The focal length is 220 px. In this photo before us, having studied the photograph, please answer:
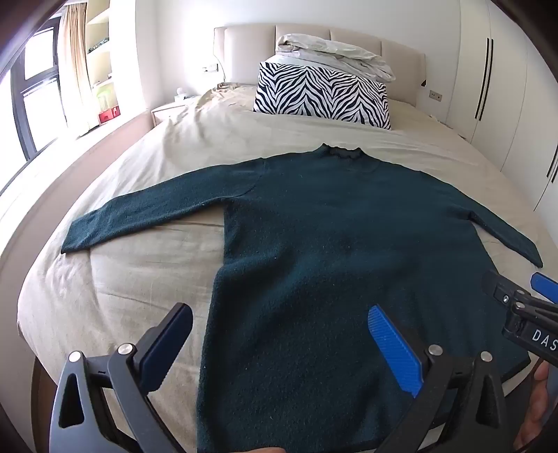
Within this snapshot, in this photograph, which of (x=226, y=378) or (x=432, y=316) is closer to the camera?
(x=226, y=378)

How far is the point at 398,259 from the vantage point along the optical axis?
0.258 metres

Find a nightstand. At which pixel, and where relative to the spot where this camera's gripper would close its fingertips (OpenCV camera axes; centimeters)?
[167,112], offset (-92.2, -110.2, 123.0)

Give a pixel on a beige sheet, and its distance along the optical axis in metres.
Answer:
(157, 167), 0.418 metres

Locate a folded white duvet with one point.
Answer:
[335, 52]

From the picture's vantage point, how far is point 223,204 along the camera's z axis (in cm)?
32.8

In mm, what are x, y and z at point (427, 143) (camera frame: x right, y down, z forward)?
(596, -392, 641)

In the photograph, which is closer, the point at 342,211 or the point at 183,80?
the point at 342,211

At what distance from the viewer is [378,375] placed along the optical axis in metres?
0.163

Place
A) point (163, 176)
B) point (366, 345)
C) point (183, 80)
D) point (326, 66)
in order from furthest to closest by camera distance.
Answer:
point (183, 80) > point (326, 66) > point (163, 176) > point (366, 345)

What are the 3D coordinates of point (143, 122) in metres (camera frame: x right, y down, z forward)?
(-1.130, -0.989, 1.313)

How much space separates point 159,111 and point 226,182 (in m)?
1.675

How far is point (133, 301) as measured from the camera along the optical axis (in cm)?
20.9

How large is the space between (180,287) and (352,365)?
0.674ft

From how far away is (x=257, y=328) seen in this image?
19.9 cm

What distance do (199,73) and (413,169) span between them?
1981 millimetres

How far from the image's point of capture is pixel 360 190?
0.366m

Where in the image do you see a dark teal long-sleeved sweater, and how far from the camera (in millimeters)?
(331, 244), 273 millimeters

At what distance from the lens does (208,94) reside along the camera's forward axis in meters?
1.099

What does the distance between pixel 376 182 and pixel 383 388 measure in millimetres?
366

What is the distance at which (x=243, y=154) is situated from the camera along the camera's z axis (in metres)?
0.459

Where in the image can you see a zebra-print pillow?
(321, 92)
